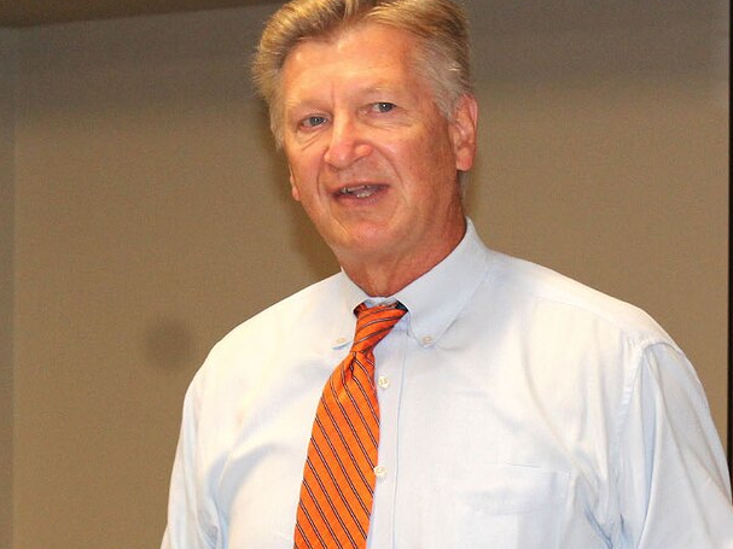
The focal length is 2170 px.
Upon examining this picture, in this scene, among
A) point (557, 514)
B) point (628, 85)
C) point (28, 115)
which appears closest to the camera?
point (557, 514)

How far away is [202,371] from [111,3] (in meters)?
2.42

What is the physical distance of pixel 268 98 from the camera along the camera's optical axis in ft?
7.83

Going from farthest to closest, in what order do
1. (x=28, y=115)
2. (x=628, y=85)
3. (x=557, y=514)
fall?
(x=28, y=115)
(x=628, y=85)
(x=557, y=514)

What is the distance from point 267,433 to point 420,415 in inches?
7.6

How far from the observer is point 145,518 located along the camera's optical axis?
5108 mm

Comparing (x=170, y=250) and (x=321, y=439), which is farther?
(x=170, y=250)

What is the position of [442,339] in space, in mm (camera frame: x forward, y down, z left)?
(2309, 70, -81)

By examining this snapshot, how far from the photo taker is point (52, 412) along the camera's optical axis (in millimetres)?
5281

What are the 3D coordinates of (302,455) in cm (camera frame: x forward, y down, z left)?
(233, 20, 7)

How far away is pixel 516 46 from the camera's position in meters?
4.60

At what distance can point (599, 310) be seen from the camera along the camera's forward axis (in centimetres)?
227

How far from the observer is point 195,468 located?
2.44m

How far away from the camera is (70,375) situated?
525 cm

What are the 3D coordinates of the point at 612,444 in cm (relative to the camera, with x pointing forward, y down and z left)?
(220, 17, -25)

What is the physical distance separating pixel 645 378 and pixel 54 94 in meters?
3.32

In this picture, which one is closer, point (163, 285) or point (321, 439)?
point (321, 439)

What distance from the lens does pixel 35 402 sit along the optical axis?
209 inches

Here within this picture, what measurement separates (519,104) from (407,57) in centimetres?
236

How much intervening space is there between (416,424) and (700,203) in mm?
2196

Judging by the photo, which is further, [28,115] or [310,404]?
[28,115]

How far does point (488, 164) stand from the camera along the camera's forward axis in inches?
182

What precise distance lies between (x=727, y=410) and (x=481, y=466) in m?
1.74
